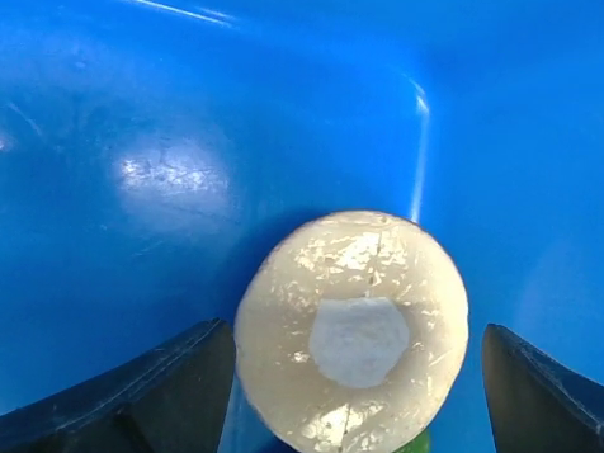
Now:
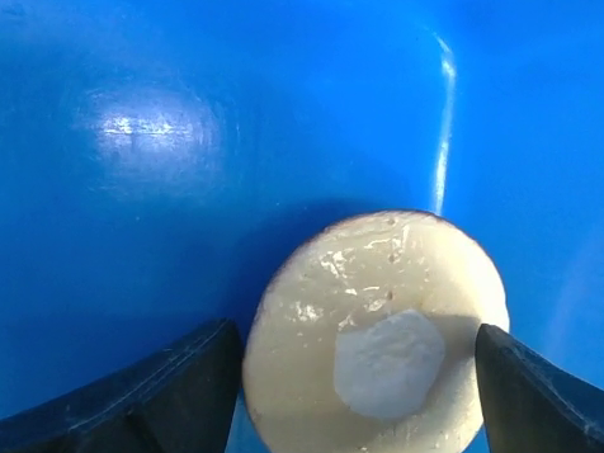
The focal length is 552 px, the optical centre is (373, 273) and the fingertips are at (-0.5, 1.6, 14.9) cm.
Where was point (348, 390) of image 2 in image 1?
[325, 361]
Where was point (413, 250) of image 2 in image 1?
[384, 245]
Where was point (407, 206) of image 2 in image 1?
[384, 210]
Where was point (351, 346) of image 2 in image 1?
[328, 321]
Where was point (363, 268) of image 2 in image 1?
[340, 257]
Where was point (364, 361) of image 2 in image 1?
[340, 337]
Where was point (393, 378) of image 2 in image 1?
[365, 354]
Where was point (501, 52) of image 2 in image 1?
[464, 92]
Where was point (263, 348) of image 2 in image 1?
[255, 318]
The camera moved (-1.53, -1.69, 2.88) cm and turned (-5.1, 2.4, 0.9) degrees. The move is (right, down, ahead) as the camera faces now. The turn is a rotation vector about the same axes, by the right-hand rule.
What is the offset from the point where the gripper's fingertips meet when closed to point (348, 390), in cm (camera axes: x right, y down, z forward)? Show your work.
Same point in image 1: (325, 361)
Lens distortion: small
Corrected for the turn = (325, 361) rotated by (5.1, -2.4, -0.9) degrees = (303, 312)
Disparity in y = 312 - 390 = -78 px
Pixels from centre = 312 - 273 = 39 px
Depth = (focal length * move down - pixels from centre * move ahead) / disparity = (552 * (-1.69) - 39 * 2.88) / (-78) = (-932.88 - 112.32) / (-78) = -1045.2 / (-78) = 13.4 cm
Right of the camera = (x - centre x) * depth / focal length = (348 - 373) * 13.4 / 552 = -0.6 cm
Down from the camera = (y - centre y) * depth / focal length = (390 - 273) * 13.4 / 552 = 2.8 cm
Offset = (right, down, depth) - fingertips = (-0.6, 2.8, 13.4) - (-0.5, 1.6, 14.9) = (-0.1, 1.2, -1.5) cm
Is that point where the fingertips would close? yes
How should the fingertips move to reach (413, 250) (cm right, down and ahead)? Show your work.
Same point in image 1: (384, 245)
Lens distortion: small
Corrected for the turn = (384, 245) rotated by (5.1, -2.4, -0.9) degrees = (360, 195)
Disparity in y = 195 - 250 = -55 px
Pixels from centre = 195 - 273 = -78 px
Depth = (focal length * move down - pixels from centre * move ahead) / disparity = (552 * (-1.69) - (-78) * 2.88) / (-55) = (-932.88 - (-224.64)) / (-55) = -708.24 / (-55) = 12.9 cm
Right of the camera = (x - centre x) * depth / focal length = (413 - 373) * 12.9 / 552 = 0.9 cm
Down from the camera = (y - centre y) * depth / focal length = (250 - 273) * 12.9 / 552 = -0.5 cm
Offset = (right, down, depth) - fingertips = (0.9, -0.5, 12.9) - (-0.5, 1.6, 14.9) = (1.4, -2.1, -2.0) cm
Is that point where the fingertips would close? no
